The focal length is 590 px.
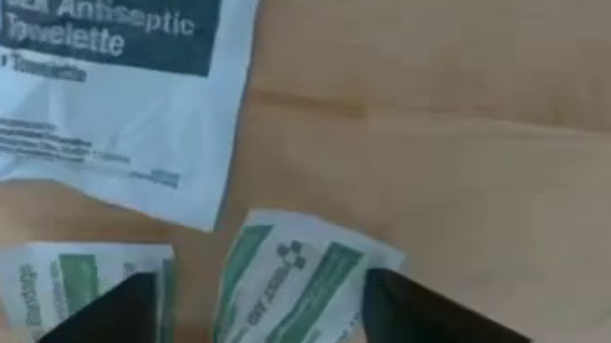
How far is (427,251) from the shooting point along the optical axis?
4.21 inches

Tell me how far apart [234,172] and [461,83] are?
1.52 inches

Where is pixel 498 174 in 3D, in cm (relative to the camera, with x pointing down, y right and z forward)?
(0.1, 3.1, 10.2)

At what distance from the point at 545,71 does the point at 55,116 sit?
0.254 feet

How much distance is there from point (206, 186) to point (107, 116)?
2.0 centimetres

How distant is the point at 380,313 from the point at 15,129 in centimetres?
6.9

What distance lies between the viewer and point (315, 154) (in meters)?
0.100

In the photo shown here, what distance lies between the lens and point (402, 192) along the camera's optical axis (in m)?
0.103

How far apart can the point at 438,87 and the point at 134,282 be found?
5.8 cm

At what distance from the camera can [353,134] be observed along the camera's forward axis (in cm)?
9.9

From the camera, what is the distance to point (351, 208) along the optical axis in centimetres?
10.3

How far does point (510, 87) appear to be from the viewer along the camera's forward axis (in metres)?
0.097

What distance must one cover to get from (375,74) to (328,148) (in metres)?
0.014

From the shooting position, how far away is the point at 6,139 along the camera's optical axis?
0.093 metres

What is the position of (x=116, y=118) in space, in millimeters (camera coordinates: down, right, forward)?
(-9, -31, 93)

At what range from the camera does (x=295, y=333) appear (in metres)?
0.112

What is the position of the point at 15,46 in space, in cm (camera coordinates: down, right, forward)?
(-2.0, -4.7, 8.8)

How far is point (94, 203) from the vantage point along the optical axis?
3.97 inches
